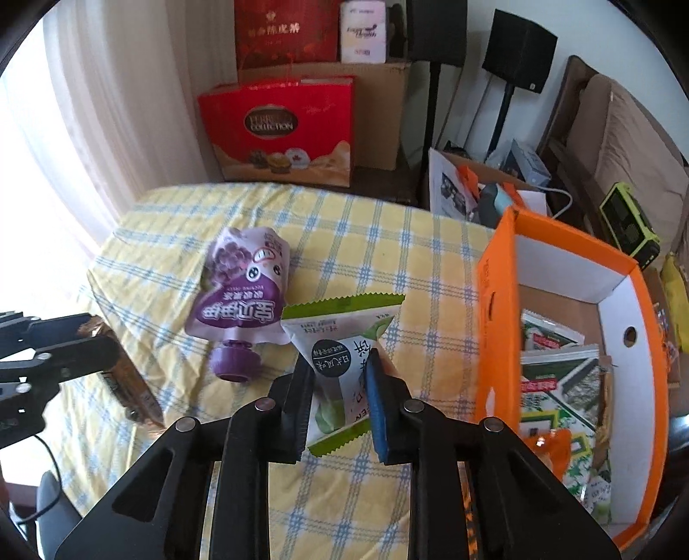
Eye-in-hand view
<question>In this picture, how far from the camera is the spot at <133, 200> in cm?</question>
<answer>30.0</answer>
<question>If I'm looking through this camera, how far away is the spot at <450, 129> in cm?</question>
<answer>73.6</answer>
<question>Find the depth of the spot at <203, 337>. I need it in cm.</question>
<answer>16.0</answer>
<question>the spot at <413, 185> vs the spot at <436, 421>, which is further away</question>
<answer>spot at <413, 185></answer>
